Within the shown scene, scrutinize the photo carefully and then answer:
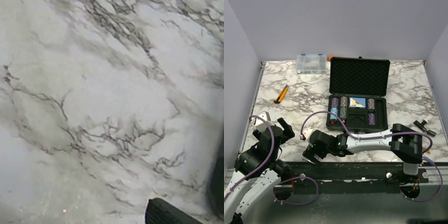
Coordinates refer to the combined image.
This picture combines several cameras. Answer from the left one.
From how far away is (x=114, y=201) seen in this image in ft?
1.172

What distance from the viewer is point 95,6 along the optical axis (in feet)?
1.295

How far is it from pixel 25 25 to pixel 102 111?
0.095 metres

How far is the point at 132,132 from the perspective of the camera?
380 millimetres

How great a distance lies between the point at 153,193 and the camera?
1.231ft

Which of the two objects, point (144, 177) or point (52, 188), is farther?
point (144, 177)

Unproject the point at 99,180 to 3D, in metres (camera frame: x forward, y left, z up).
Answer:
(0.356, 0.010, -0.055)

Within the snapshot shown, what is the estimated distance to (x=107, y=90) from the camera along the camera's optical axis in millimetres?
380

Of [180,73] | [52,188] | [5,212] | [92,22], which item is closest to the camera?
[5,212]

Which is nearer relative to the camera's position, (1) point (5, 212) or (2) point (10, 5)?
(1) point (5, 212)

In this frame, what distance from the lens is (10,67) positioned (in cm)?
34.5

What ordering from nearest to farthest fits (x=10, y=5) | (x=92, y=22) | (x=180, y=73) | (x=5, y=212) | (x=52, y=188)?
(x=5, y=212) < (x=52, y=188) < (x=10, y=5) < (x=92, y=22) < (x=180, y=73)

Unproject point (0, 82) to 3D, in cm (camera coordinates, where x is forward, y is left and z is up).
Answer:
(33.9, 8.7, 2.3)

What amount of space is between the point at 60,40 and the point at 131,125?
0.092 metres

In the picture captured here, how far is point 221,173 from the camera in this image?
1.264 ft

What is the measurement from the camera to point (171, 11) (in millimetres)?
431

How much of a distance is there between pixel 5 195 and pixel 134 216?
109 mm

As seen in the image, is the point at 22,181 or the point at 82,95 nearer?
the point at 22,181

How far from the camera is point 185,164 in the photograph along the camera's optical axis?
396 mm

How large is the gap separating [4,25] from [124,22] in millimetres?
110

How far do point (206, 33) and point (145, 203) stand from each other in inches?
6.94

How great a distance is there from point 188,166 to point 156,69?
90mm

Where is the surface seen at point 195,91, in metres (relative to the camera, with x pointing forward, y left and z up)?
(0.420, -0.074, 0.017)
